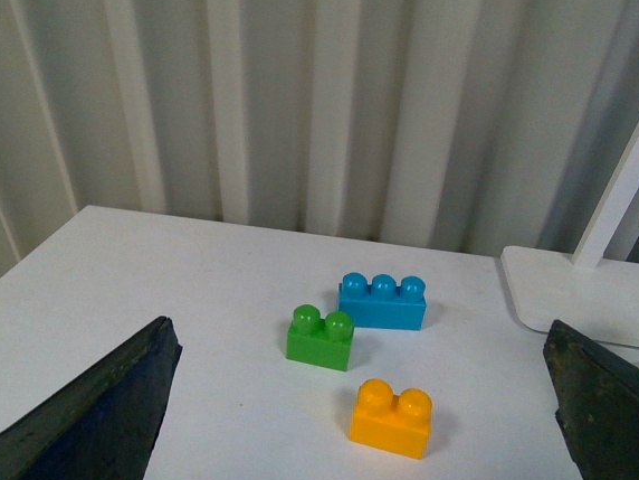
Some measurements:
The gripper should point straight at the green block at (318, 341). How far must it move in each in-plane direction, in mm? Leave out the unit. Use signs: + is right and up. -5, -228
Along the direction of approach, how far does the green block at (318, 341) lie ahead of the tips, in mm? Leave out the unit. 254
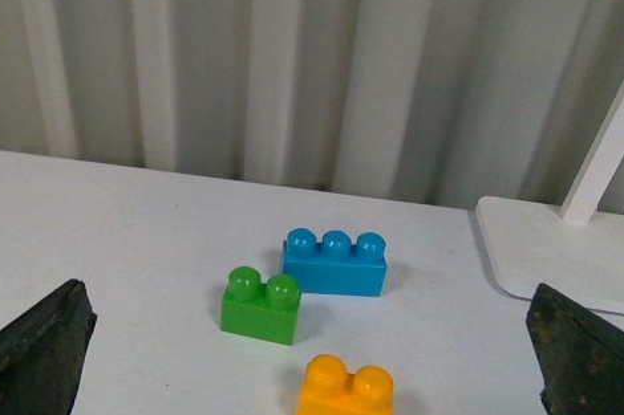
The gripper should point straight at the green block at (259, 309). How far must it move in each in-plane direction, in mm? Leave out the unit. Use signs: + is right and up. -5, -227
Along the direction of approach, how far does the green block at (259, 309) lie ahead of the tips, in mm? Leave out the unit. 253
